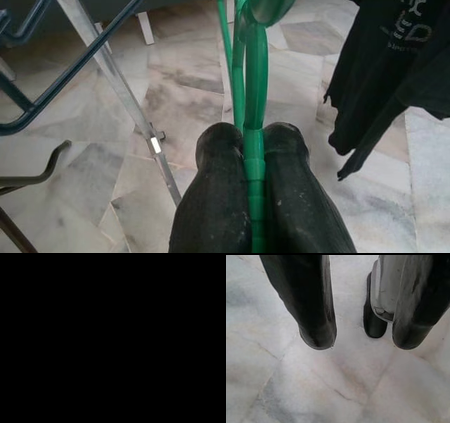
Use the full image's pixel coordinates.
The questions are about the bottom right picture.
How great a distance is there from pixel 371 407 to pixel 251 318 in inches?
16.39

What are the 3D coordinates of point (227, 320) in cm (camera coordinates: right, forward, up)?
(-29.8, 62.3, 4.8)

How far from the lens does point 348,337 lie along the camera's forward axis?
0.616 metres

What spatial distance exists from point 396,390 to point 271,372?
35.9 cm

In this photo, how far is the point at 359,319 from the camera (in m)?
0.618

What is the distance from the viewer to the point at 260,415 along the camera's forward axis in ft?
1.985

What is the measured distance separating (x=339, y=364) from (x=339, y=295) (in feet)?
0.634

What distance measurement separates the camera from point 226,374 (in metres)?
0.614

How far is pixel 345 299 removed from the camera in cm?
62.0

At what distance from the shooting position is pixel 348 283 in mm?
621

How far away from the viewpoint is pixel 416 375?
0.608 metres

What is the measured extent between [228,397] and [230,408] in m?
0.029

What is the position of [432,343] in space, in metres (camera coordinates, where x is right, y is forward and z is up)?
(0.279, 0.612, -0.012)

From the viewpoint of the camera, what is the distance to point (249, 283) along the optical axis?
628mm

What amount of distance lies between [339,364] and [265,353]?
0.677 ft

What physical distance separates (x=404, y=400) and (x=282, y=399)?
352 mm

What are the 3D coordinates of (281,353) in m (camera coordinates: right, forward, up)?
(-0.157, 0.615, -0.042)

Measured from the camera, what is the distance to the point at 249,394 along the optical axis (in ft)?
1.998
